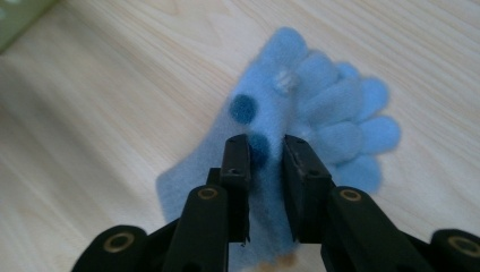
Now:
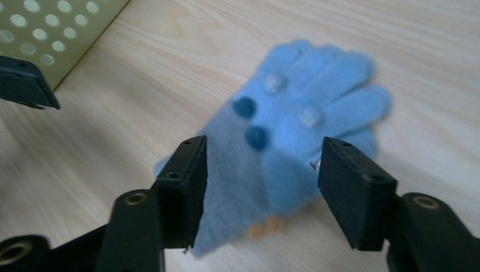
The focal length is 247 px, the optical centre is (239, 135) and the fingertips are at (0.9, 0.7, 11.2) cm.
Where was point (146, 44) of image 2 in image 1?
[132, 15]
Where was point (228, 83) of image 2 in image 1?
[230, 82]
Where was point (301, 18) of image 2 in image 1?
[319, 22]
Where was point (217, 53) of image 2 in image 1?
[221, 45]
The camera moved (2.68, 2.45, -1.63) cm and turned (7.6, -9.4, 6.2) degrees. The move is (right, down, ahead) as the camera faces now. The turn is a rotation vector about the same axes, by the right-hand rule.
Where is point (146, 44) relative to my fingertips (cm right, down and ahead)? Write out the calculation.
Same point in image 1: (132, 15)
Lens distortion: small
With the camera's turn undone = (132, 15) rotated by (-7.6, 9.4, -6.2) degrees = (172, 67)
Disparity in x = 172 - 146 = 26 px
Pixels from centre = 172 - 239 = -67 px
Depth = (focal length * move right - pixels from centre * move ahead) / disparity = (247 * 2.68 - (-67) * (-1.63)) / 26 = (661.96 - 109.21) / 26 = 552.75 / 26 = 21.3 cm
Right of the camera = (x - centre x) * depth / focal length = (146 - 239) * 21.3 / 247 = -8.0 cm
Down from the camera = (y - centre y) * depth / focal length = (44 - 135) * 21.3 / 247 = -7.8 cm
Offset = (right, down, depth) - fingertips = (-8.0, -7.8, 21.3) - (0.9, 0.7, 11.2) = (-8.9, -8.5, 10.1) cm
Between the fingers? no
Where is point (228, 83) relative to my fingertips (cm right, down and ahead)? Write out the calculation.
Same point in image 1: (230, 82)
Lens distortion: small
With the camera's turn undone = (230, 82) rotated by (-7.6, 9.4, -6.2) degrees = (267, 114)
Disparity in x = 267 - 228 = 39 px
Pixels from centre = 267 - 239 = 28 px
Depth = (focal length * move right - pixels from centre * move ahead) / disparity = (247 * 2.68 - 28 * (-1.63)) / 39 = (661.96 - (-45.64)) / 39 = 707.6 / 39 = 18.1 cm
Right of the camera = (x - centre x) * depth / focal length = (228 - 239) * 18.1 / 247 = -0.8 cm
Down from the camera = (y - centre y) * depth / focal length = (83 - 135) * 18.1 / 247 = -3.8 cm
Offset = (right, down, depth) - fingertips = (-0.8, -3.8, 18.1) - (0.9, 0.7, 11.2) = (-1.7, -4.5, 6.9) cm
Between the fingers? no
